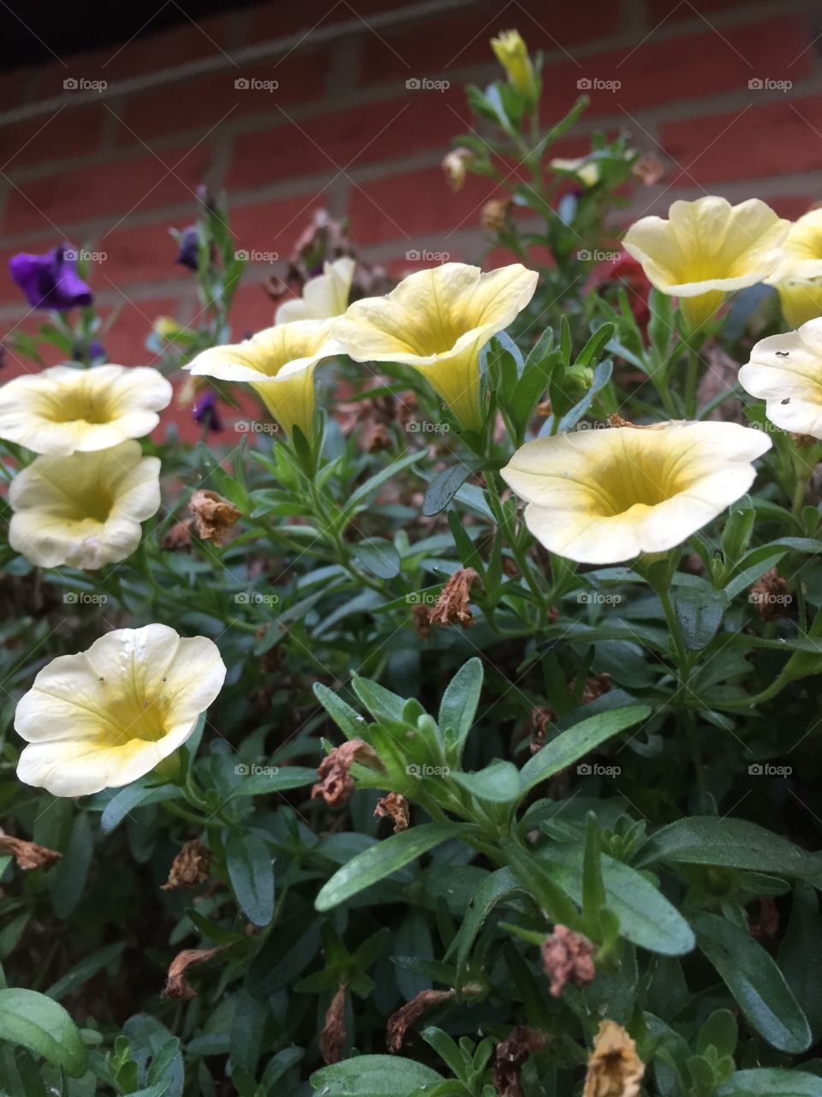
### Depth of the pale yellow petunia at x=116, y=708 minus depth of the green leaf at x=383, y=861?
~2.9 centimetres

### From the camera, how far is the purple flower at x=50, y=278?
~28.7 centimetres

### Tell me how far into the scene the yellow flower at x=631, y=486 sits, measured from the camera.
~17.9 centimetres

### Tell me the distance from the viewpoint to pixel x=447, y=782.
~17.4 centimetres

